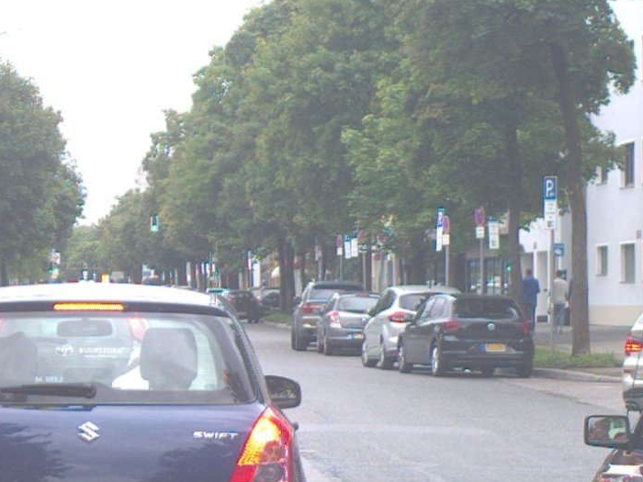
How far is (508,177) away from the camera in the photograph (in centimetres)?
6173

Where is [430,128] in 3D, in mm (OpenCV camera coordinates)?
(2550, -2644, 74480)

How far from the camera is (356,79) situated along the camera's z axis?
79667mm

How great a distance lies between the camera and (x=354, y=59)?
7968 centimetres

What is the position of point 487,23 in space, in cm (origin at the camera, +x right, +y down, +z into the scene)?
(281, -367, 5408)

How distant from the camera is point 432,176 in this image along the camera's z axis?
74203mm

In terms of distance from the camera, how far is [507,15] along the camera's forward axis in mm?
56631

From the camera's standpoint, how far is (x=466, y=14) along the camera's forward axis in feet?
180

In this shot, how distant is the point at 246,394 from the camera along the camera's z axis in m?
11.4

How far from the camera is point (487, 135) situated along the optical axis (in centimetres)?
6065

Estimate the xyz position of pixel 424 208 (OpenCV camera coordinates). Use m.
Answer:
(2.44, -0.75, 75.11)

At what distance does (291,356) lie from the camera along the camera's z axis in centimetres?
1141
